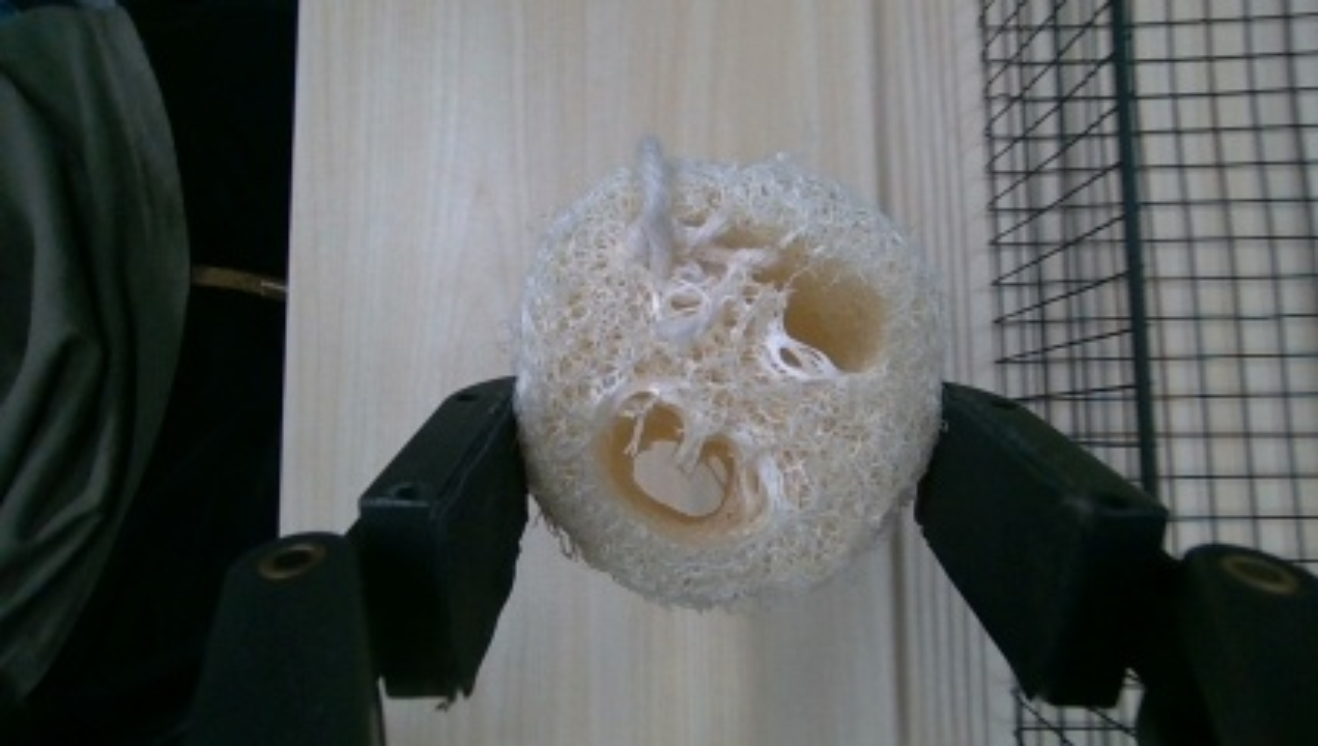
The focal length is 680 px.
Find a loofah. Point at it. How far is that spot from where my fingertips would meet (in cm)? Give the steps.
Where the fingertips would meet: pixel (711, 412), depth: about 11.2 cm
Loofah: pixel (728, 334), depth: about 8.4 cm
Ahead = object depth - fingertip depth = 8.4 - 11.2 = -2.8 cm
Right of the fingertips: about 0.0 cm
Down from the fingertips: about -1.1 cm
Total distance = sqrt(ahead^2 + right^2 + down^2) = sqrt((-2.8)^2 + 0.0^2 + (-1.1)^2) = 3.0 cm
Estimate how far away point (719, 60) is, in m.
0.24
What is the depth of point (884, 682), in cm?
21.9
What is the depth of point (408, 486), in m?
0.07
